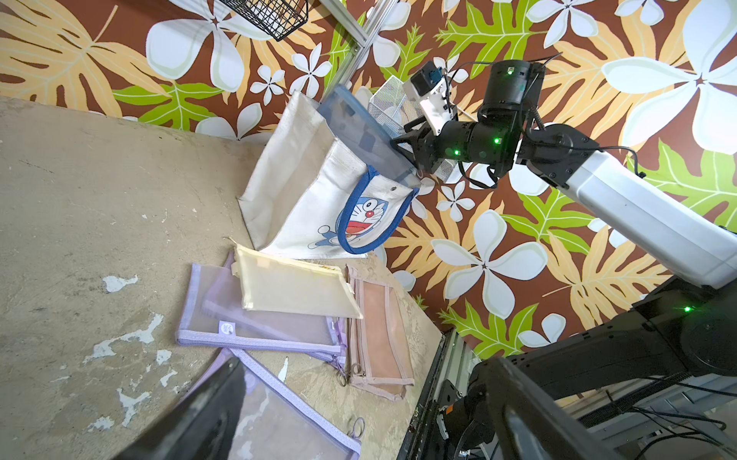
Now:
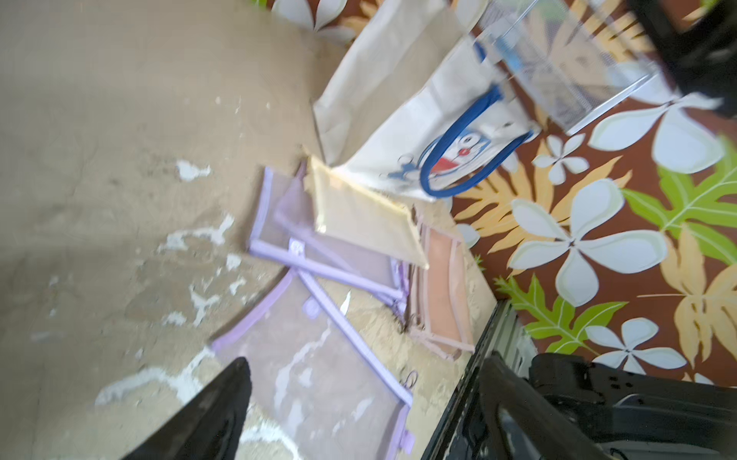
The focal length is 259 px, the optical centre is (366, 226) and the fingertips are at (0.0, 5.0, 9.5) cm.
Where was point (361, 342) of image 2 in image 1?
[303, 403]
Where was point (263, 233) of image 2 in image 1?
[193, 322]
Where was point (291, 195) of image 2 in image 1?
[220, 282]
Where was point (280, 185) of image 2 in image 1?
[208, 277]
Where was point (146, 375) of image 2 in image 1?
out of view
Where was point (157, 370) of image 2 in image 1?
out of view
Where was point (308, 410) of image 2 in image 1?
out of view
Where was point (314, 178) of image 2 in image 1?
[240, 263]
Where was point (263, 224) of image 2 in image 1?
[191, 315]
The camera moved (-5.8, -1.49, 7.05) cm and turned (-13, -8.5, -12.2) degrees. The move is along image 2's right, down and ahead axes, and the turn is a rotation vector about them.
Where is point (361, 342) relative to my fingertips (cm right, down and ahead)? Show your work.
Match in image 1: (303, 403)
Lens distortion: small
Corrected for the turn = (303, 403) rotated by (13, 8.5, 12.2) degrees = (322, 313)
Parallax in x = 322 - 361 = -39 px
Pixels from centre = 322 - 366 = -44 px
Depth = (focal length * move right - pixels from centre * move ahead) / parallax = (259 * (-5.8) - (-44) * 7.05) / (-39) = (-1502.2 - (-310.2)) / (-39) = -1192 / (-39) = 30.6 cm
Right of the camera ~ -0.6 cm
Down from the camera ~ 12.7 cm
Offset = (right, down, depth) - fingertips = (-0.6, 12.7, 30.6) - (0.0, 5.0, 9.5) = (-0.6, 7.7, 21.1) cm
Between the fingers? no
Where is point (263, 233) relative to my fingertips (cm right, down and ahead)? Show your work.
Match in image 1: (193, 322)
Lens distortion: small
Corrected for the turn = (193, 322) rotated by (13, 8.5, 12.2) degrees = (241, 225)
Parallax in x = 241 - 263 = -22 px
Pixels from centre = 241 - 366 = -125 px
Depth = (focal length * move right - pixels from centre * move ahead) / parallax = (259 * (-5.8) - (-125) * 7.05) / (-22) = (-1502.2 - (-881.25)) / (-22) = -620.95 / (-22) = 28.2 cm
Right of the camera ~ -11.2 cm
Down from the camera ~ 0.6 cm
Offset = (right, down, depth) - fingertips = (-11.2, 0.6, 28.2) - (0.0, 5.0, 9.5) = (-11.2, -4.4, 18.7) cm
Between the fingers? no
